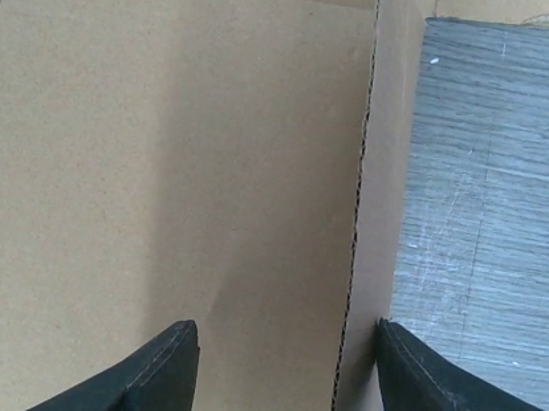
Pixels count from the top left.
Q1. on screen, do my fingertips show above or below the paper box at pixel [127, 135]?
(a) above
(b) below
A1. b

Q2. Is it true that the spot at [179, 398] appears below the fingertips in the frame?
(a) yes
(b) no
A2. a

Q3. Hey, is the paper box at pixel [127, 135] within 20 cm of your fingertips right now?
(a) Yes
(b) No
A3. a

